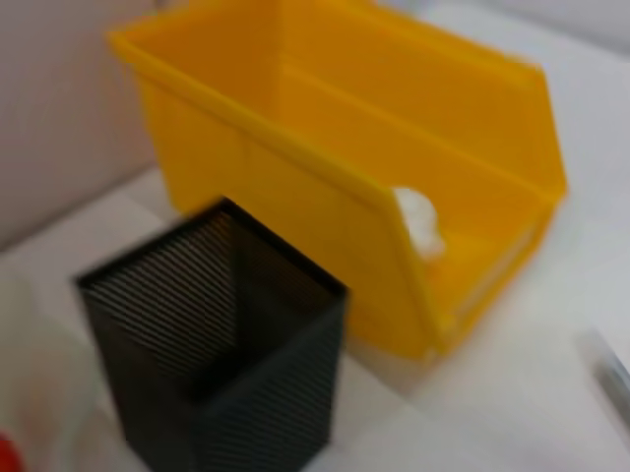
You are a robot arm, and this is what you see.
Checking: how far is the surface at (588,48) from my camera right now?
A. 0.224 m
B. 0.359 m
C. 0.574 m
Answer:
C
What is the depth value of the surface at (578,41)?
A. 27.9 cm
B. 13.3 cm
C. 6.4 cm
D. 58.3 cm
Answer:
D
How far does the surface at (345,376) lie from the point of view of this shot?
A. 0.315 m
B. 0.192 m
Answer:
A
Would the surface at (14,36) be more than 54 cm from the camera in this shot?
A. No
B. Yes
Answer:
A
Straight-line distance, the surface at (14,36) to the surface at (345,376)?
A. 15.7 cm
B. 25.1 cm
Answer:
B
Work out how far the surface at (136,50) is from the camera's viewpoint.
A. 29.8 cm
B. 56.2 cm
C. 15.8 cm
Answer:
A
